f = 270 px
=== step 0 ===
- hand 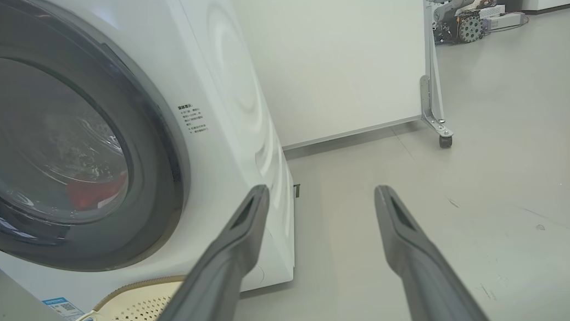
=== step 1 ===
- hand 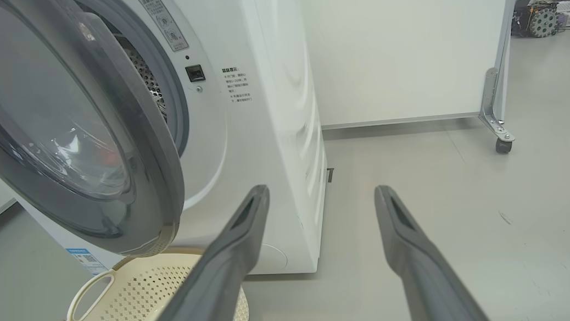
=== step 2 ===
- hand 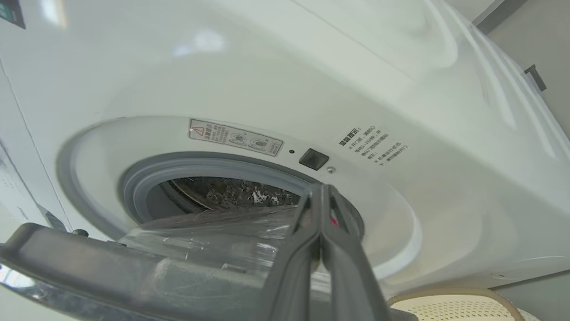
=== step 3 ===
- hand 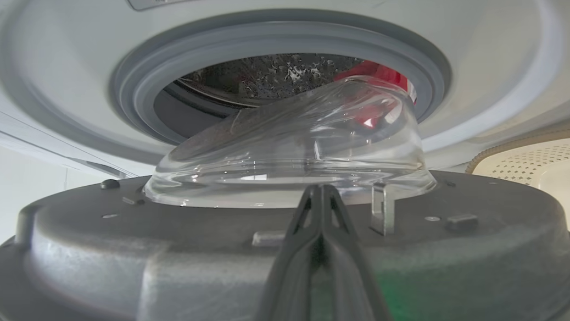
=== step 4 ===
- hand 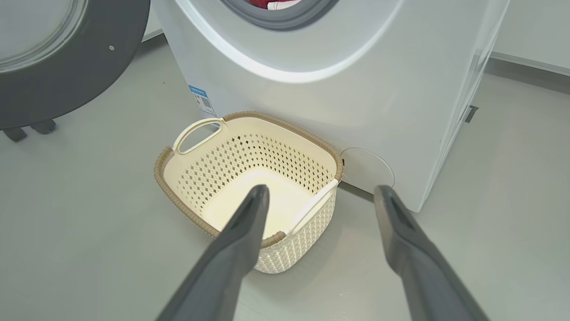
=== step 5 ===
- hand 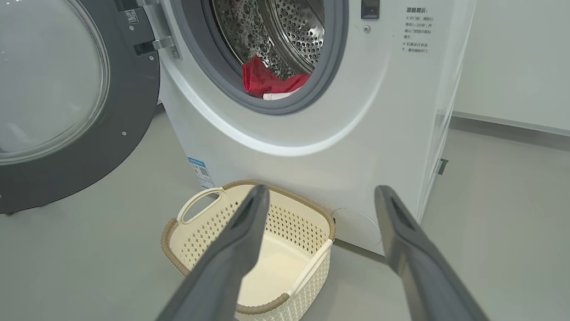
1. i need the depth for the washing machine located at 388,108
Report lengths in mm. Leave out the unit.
366
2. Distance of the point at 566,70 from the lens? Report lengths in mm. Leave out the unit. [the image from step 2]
487
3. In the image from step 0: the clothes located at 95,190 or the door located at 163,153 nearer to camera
door
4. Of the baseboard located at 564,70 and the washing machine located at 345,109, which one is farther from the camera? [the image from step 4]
baseboard
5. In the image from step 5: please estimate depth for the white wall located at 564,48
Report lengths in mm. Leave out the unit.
651
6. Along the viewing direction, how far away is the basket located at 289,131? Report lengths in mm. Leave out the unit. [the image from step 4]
530
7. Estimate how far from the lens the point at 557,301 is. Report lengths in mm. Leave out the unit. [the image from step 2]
343
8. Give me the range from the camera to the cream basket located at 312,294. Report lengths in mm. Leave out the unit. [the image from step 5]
451
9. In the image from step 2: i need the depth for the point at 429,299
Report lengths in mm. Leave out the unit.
421
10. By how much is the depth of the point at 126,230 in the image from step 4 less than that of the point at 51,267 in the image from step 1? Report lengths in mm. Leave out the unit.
257
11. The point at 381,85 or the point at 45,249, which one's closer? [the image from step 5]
point at 381,85
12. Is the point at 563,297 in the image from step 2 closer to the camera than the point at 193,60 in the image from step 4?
yes
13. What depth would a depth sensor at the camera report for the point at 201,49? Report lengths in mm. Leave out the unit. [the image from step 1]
369
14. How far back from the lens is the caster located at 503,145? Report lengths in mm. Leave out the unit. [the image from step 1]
828
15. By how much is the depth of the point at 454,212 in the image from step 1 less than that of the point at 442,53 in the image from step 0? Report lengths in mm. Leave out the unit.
1489
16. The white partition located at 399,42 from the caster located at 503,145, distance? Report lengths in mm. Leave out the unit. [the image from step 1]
479
